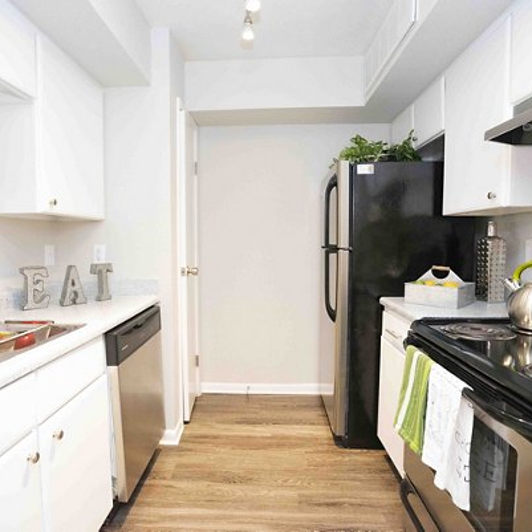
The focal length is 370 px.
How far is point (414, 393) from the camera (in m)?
1.283
